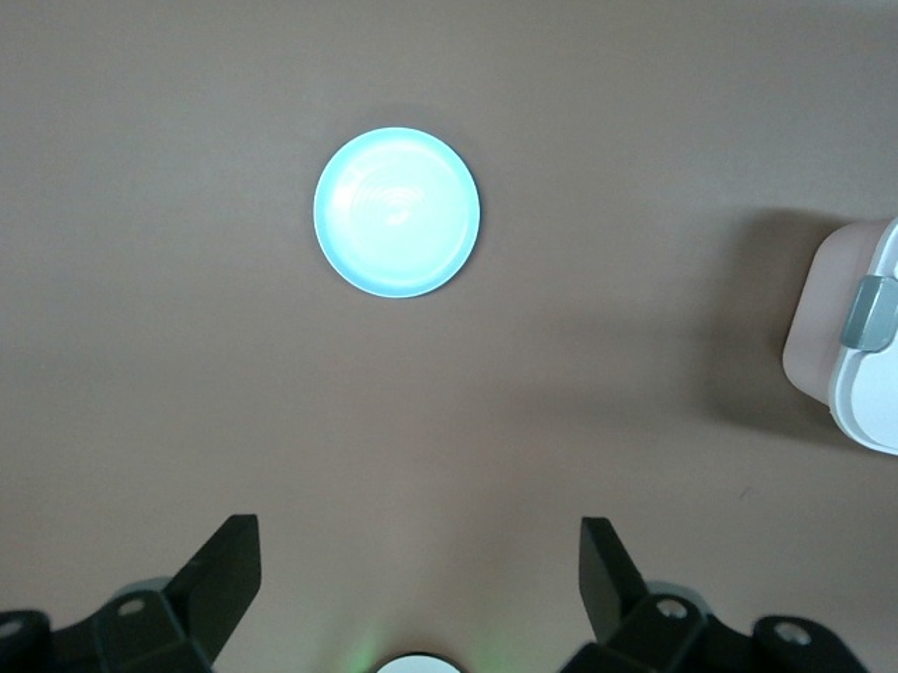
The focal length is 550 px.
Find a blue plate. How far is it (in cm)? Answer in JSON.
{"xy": [397, 204], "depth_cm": 60.6}
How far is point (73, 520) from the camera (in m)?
0.70
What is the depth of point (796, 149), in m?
0.59
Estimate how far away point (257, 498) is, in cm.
68.6
